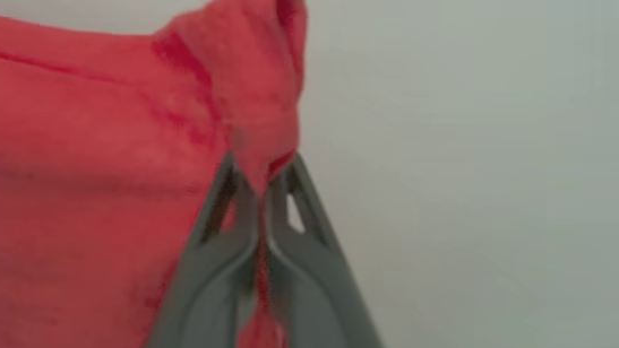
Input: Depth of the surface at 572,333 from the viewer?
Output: About 28.4 cm
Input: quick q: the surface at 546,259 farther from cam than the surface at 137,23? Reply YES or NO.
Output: YES
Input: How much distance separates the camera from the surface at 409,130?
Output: About 23.3 cm
